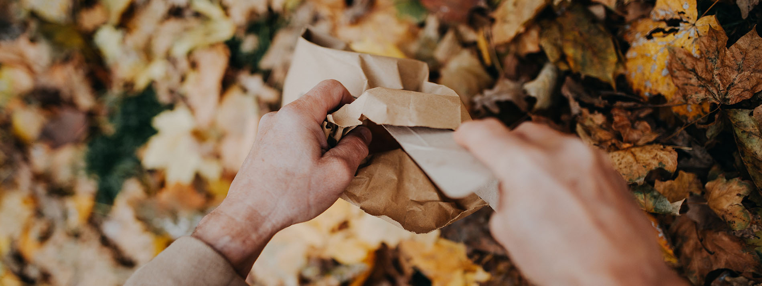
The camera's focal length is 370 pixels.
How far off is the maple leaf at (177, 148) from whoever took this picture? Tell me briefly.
Its depth is about 0.51m.

